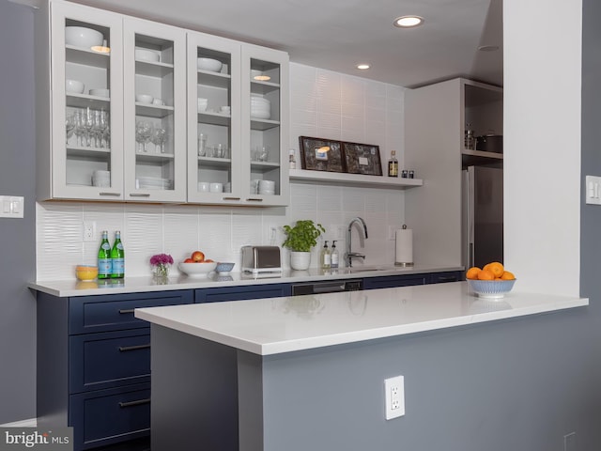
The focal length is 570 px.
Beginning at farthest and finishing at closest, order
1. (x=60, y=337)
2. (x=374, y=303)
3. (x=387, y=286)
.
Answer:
(x=387, y=286)
(x=60, y=337)
(x=374, y=303)

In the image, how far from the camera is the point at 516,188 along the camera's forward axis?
7.59 feet

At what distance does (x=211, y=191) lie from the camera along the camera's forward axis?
3.50 metres

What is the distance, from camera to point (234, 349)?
156 cm

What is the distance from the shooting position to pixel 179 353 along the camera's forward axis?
1.83 m

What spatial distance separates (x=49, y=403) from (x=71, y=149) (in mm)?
1339

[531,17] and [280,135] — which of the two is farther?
[280,135]

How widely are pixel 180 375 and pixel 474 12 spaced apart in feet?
8.52

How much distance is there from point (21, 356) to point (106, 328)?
26.4 inches

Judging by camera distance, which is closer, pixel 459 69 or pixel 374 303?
pixel 374 303

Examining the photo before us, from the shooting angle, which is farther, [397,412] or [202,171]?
[202,171]

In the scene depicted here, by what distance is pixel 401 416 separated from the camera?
1.59 meters

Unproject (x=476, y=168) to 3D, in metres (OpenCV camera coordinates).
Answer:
(1.38, -0.45, 4.45)

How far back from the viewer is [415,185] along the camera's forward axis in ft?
15.6

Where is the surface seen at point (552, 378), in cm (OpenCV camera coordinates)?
(92, 56, 208)

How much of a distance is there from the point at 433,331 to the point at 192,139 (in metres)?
2.18

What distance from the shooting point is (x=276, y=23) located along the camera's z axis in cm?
340

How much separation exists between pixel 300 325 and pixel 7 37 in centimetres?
259

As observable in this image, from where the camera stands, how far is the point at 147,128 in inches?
130

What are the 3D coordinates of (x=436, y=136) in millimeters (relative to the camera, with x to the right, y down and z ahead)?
(1118, -731, 4672)

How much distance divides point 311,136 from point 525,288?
2358 mm

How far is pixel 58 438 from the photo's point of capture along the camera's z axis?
9.17ft

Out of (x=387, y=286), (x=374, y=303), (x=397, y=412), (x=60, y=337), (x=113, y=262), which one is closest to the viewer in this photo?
(x=397, y=412)
